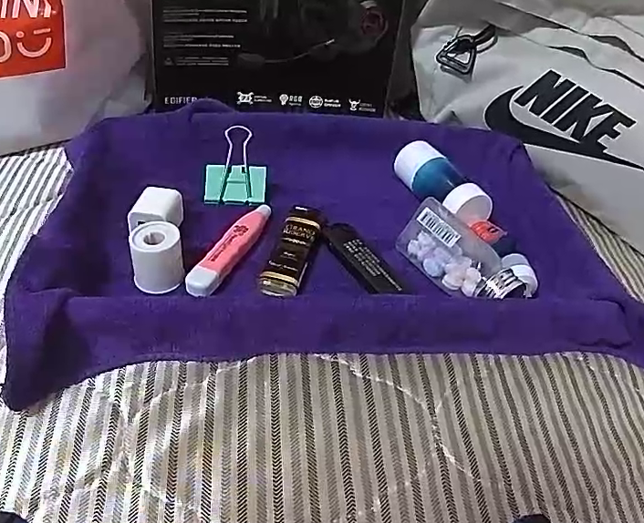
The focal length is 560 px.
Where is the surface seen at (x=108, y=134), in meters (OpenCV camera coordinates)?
(-0.156, -0.100, 0.392)

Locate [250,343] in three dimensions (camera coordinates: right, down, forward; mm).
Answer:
(-36, 41, 278)

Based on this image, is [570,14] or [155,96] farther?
[155,96]

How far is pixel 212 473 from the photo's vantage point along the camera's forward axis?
9.20 inches

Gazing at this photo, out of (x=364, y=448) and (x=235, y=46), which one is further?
(x=235, y=46)

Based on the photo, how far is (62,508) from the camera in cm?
20.9

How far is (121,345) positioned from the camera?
0.873ft

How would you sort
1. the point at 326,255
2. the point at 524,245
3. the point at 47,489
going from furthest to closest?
1. the point at 524,245
2. the point at 326,255
3. the point at 47,489

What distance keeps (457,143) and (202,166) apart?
0.20 meters

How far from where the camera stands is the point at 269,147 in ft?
1.39

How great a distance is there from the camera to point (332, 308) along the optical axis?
0.893 ft

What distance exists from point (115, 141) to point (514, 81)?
1.049ft

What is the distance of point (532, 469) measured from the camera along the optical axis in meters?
0.25

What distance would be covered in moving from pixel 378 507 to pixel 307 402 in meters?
0.07

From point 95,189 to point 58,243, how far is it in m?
0.08

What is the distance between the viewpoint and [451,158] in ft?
1.46

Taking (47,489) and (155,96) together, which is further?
(155,96)

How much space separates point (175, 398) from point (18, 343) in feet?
0.27

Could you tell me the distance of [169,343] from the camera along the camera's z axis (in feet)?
0.89

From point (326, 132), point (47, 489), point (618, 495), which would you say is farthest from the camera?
point (326, 132)

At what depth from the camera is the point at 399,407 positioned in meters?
0.27

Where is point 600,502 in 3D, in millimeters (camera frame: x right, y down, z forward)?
(145, 115, 240)

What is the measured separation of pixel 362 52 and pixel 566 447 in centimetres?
35.9
